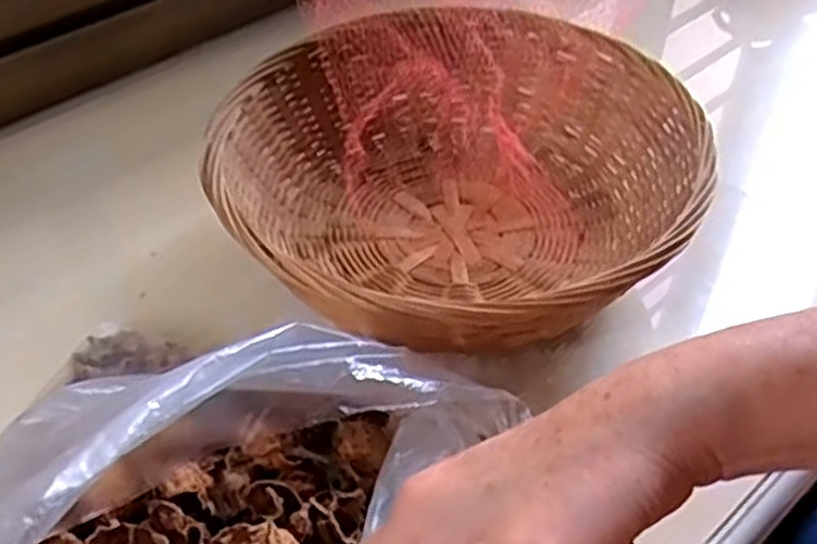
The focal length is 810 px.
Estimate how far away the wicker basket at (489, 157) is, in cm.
46.4
